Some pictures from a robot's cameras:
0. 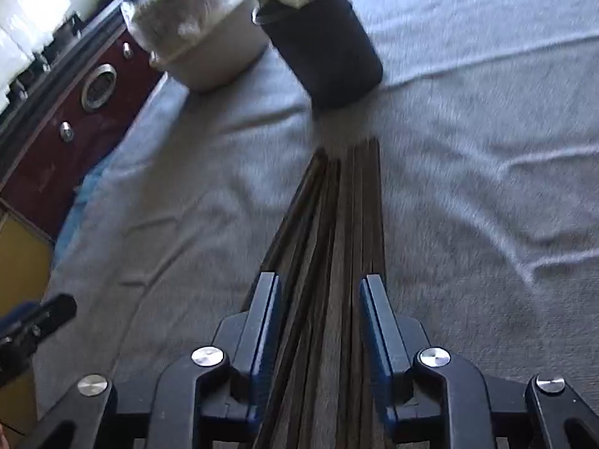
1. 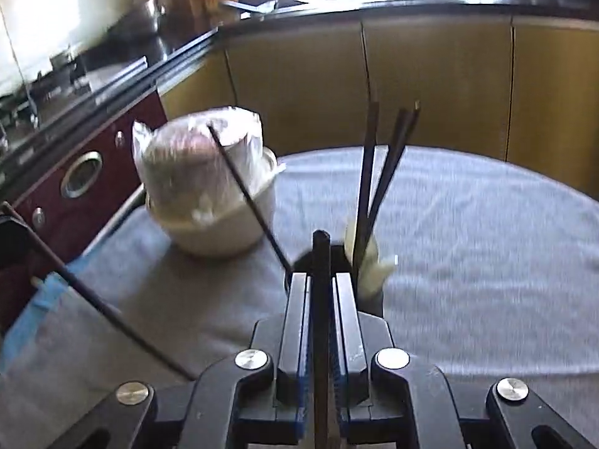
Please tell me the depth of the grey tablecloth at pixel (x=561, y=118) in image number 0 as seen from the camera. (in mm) 211
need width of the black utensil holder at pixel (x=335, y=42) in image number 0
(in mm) 70
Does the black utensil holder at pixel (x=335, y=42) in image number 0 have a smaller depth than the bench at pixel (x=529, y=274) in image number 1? Yes.
